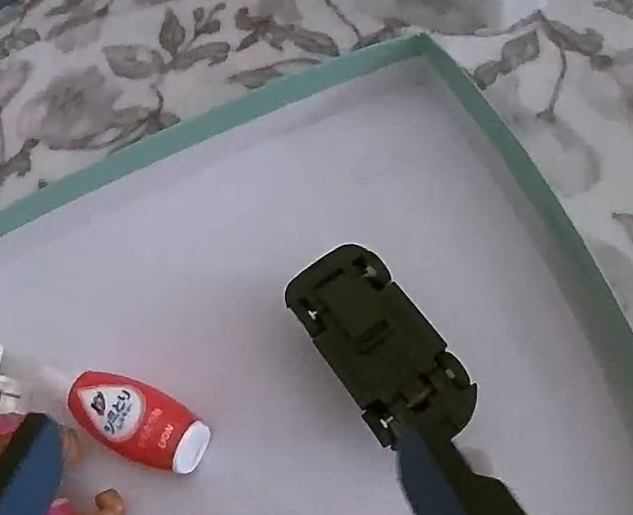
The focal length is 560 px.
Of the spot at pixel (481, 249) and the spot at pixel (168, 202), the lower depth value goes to the spot at pixel (481, 249).
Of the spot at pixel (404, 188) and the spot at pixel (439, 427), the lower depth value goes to the spot at pixel (439, 427).
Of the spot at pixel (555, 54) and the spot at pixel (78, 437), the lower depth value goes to the spot at pixel (78, 437).
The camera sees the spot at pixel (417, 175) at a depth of 23.0 cm.
